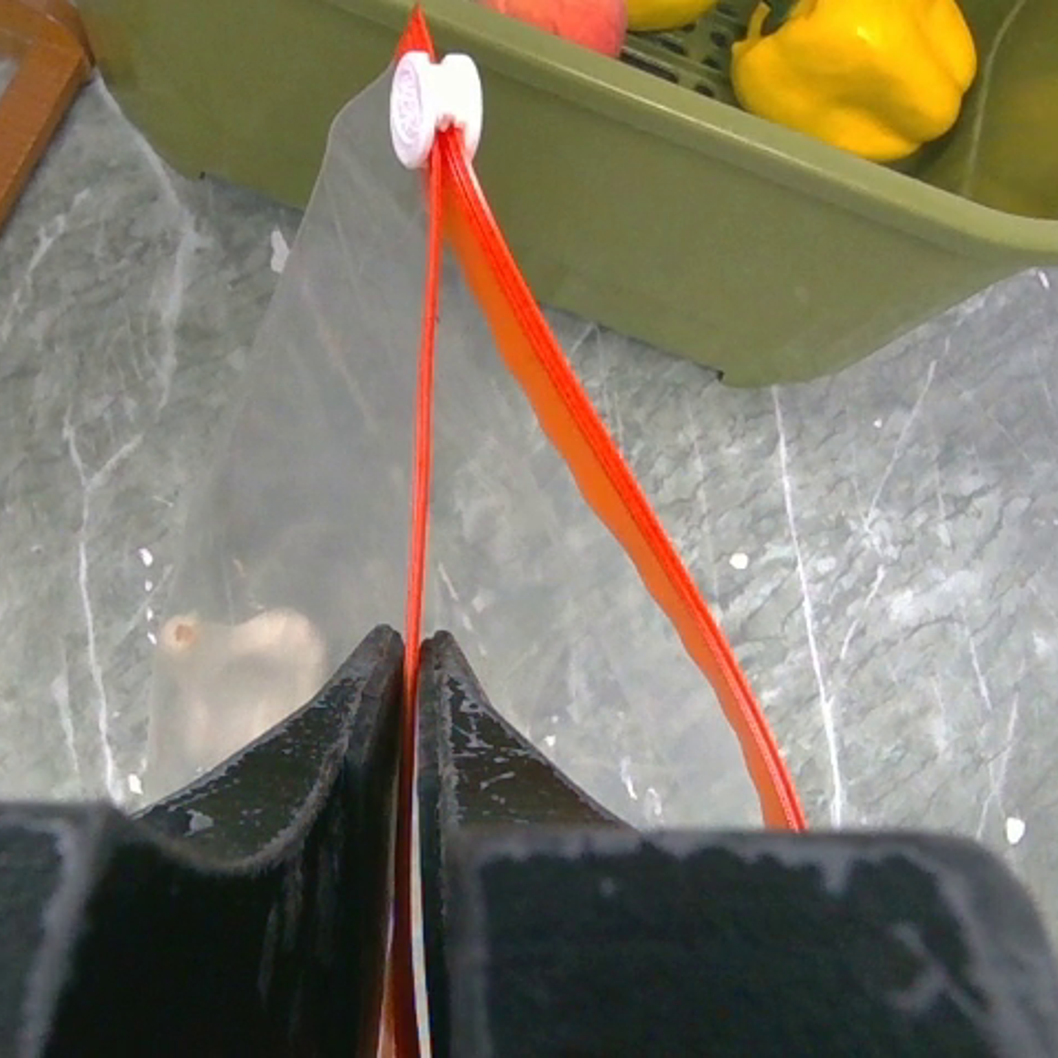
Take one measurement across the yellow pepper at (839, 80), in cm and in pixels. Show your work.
Actual span ~ 9.4 cm
Edge pixels: (732, 80), (970, 80)
Span in the image = 970 - 732 = 238 px
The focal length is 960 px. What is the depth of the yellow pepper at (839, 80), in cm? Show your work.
Distance = focal length * actual span / span in the image = 960 * 9.4 / 238 = 37.9 cm
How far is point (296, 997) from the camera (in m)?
0.056
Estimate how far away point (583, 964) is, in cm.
3.1
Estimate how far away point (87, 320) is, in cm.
37.3
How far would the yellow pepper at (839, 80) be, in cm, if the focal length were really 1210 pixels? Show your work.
Distance = focal length * actual span / span in the image = 1210 * 9.4 / 238 = 47.8 cm
